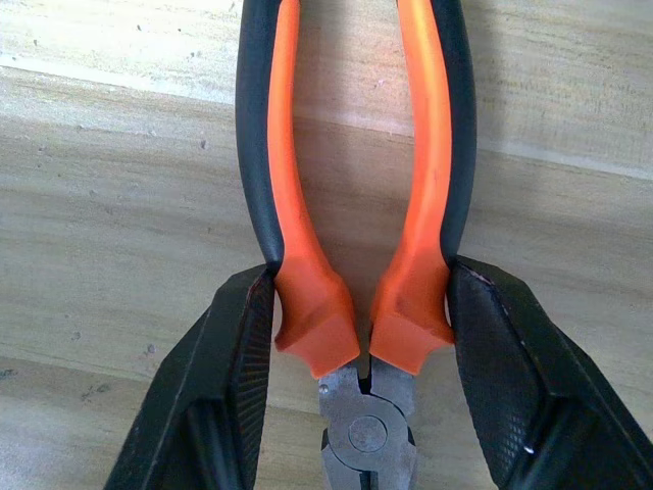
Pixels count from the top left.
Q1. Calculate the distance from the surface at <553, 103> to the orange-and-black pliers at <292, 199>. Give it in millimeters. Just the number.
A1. 73

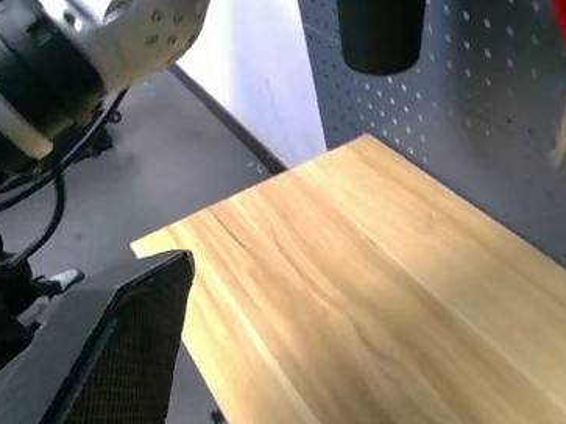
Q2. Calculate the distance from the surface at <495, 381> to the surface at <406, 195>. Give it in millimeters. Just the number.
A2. 232

